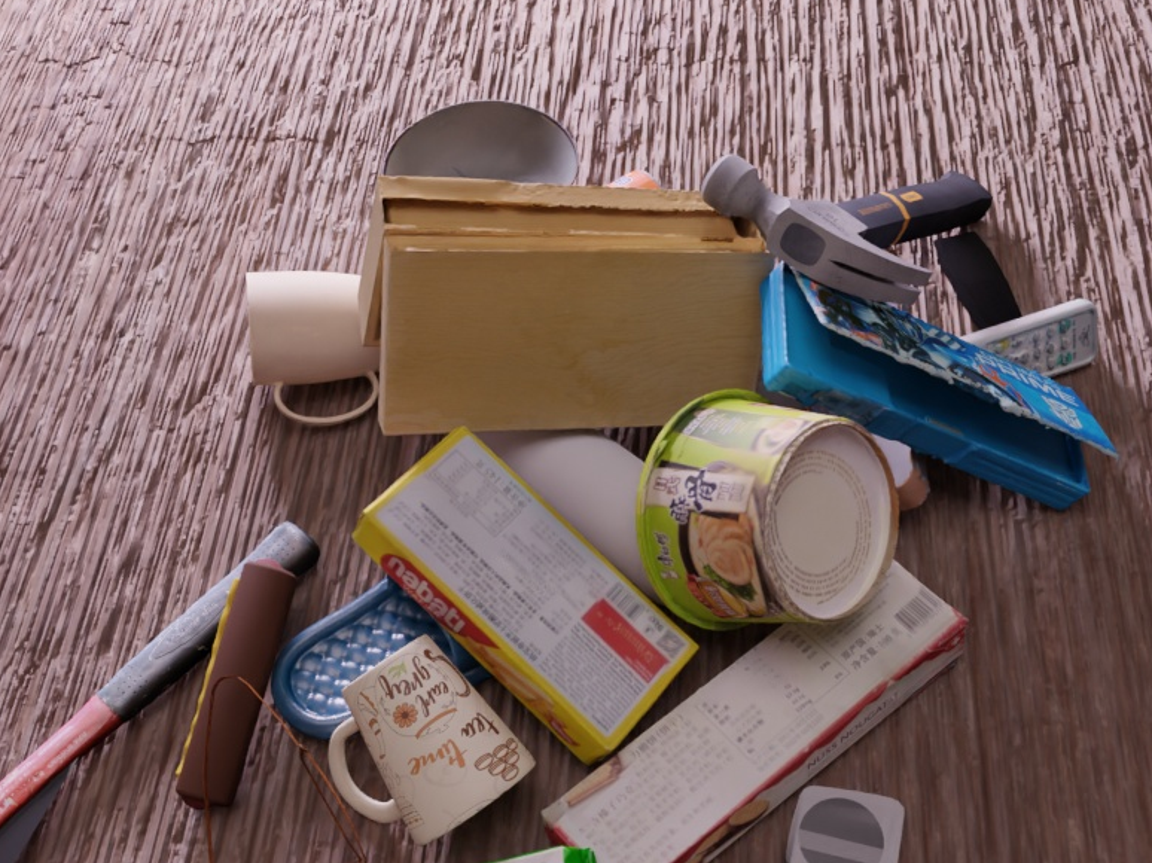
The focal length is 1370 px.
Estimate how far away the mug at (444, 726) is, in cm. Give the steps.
Edge pixels: (355, 679), (473, 817)
True size ~ 10.5 cm
Apparent size = sqrt((473 - 355)**2 + (817 - 679)**2) = 182 px
Depth = focal length * true size / apparent size = 1370 * 10.5 / 182 = 79.0 cm
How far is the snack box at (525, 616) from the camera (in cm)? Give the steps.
Edge pixels: (403, 475), (647, 710)
True size ~ 20.4 cm
Apparent size = sqrt((647 - 403)**2 + (710 - 475)**2) = 339 px
Depth = focal length * true size / apparent size = 1370 * 20.4 / 339 = 82.4 cm
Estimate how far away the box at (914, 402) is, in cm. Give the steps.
Edge pixels: (761, 303), (1110, 445)
True size ~ 23.9 cm
Apparent size = sqrt((1110 - 761)**2 + (445 - 303)**2) = 377 px
Depth = focal length * true size / apparent size = 1370 * 23.9 / 377 = 86.9 cm
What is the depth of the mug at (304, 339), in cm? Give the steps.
Edge pixels: (312, 270), (312, 427)
True size ~ 11.2 cm
Apparent size = 427 - 270 = 157 px
Depth = focal length * true size / apparent size = 1370 * 11.2 / 157 = 97.7 cm
